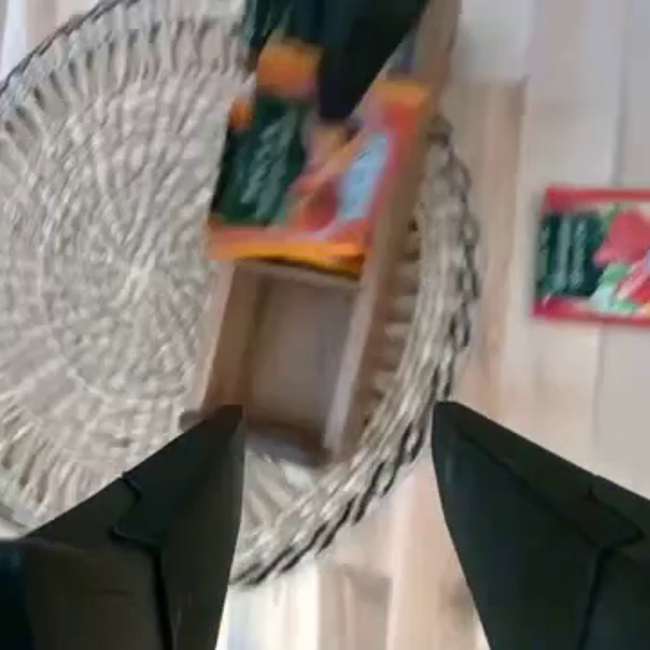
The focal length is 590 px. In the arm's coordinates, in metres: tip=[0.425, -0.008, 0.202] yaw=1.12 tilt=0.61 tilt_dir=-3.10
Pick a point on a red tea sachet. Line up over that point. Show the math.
Red tea sachet: pixel (623, 271)
Where the gripper would land: (433, 435)
Gap right in the image ≈ 0.092 m
Gap up in the image ≈ 0.074 m
Image right, in the arm's axes = (cos(yaw), sin(yaw)) = (cos(1.12), sin(1.12)) = (0.436, 0.900)
Image up, in the arm's axes = (-sin(yaw), cos(yaw)) = (-0.900, 0.436)
Move = gap right * image right + gap up * image up = 0.092 * (0.436, 0.900) + 0.074 * (-0.900, 0.436) = (-0.026, 0.115) m
New position = tip + move = (0.425, -0.008) + (-0.026, 0.115) = (0.399, 0.107) m
Distance to move = sqrt((-0.026)^2 + 0.115^2) = 0.118 m
Lined up before the move (within 0.02 m)? 0.118 >= 0.02, so no
